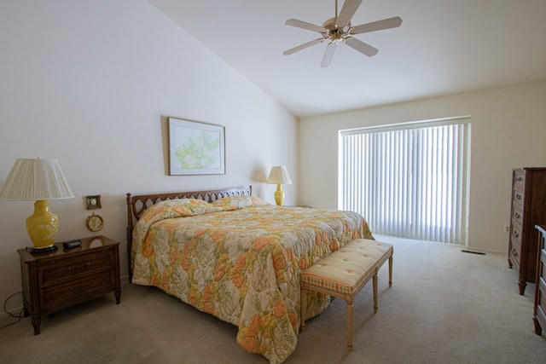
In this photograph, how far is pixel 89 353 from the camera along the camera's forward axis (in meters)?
1.93

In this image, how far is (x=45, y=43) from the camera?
2559 millimetres

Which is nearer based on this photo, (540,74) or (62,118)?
(62,118)

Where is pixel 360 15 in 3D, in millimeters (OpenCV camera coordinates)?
(960, -1826, 2879)

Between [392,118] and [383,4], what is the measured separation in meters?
2.53

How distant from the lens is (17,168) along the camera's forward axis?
6.94 feet

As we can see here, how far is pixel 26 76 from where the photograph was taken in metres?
2.45

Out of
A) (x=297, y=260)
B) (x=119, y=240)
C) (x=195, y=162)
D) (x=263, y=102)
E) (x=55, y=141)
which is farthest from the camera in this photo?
(x=263, y=102)

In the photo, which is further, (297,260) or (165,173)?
(165,173)

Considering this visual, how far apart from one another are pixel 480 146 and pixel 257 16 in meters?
3.84

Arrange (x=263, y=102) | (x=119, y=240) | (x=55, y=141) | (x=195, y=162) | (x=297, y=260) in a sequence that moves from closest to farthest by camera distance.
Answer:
(x=297, y=260)
(x=55, y=141)
(x=119, y=240)
(x=195, y=162)
(x=263, y=102)

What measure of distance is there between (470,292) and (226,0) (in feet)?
13.7

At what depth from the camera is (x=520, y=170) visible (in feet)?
9.46

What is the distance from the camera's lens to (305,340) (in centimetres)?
203

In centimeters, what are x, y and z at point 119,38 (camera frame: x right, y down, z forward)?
(-181, -168, 308)

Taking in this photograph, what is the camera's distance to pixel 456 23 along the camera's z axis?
2805 millimetres

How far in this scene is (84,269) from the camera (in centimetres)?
241

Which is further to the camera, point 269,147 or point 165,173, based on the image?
point 269,147

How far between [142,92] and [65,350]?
9.00ft

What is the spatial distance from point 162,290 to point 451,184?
15.4 ft

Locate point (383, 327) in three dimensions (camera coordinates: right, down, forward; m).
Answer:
(0.92, 1.22, 2.19)

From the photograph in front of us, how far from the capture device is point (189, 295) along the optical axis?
7.89ft

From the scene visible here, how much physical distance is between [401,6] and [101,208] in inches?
154
